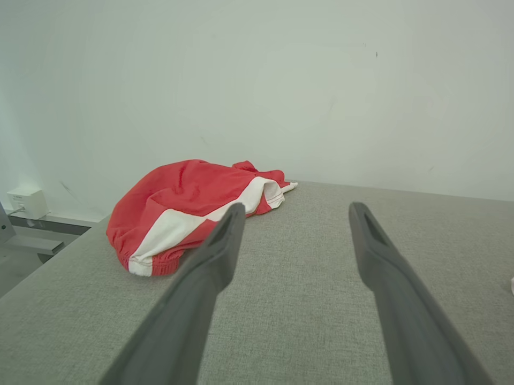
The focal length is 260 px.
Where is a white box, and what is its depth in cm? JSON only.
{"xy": [28, 200], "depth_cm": 77.2}
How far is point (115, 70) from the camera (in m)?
0.623
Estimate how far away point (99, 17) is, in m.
0.577
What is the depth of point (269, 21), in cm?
55.0
